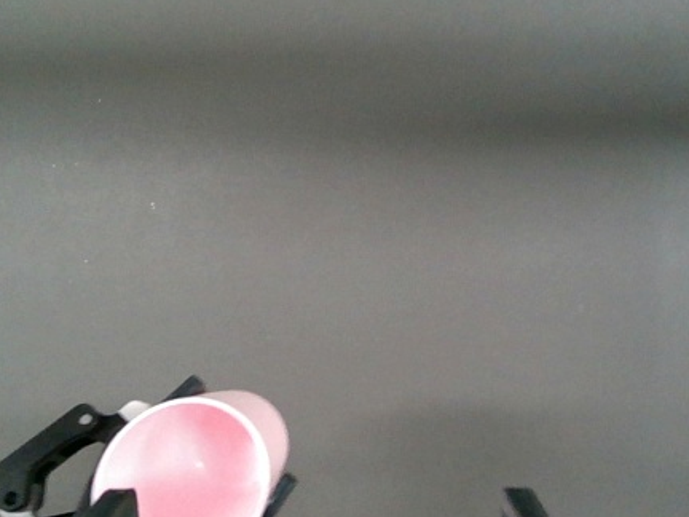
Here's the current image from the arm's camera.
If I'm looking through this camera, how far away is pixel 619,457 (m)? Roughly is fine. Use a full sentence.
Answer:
From where the picture was taken, pixel 619,457 is about 0.53 m away.
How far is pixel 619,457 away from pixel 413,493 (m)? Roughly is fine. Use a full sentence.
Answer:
Going straight from pixel 619,457 to pixel 413,493 covers 0.18 m.
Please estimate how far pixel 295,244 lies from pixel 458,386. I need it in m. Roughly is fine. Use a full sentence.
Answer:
The straight-line distance between pixel 295,244 and pixel 458,386 is 0.19 m.
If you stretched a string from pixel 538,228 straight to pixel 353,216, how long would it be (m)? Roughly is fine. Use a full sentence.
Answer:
A straight line from pixel 538,228 to pixel 353,216 would be 0.16 m long.
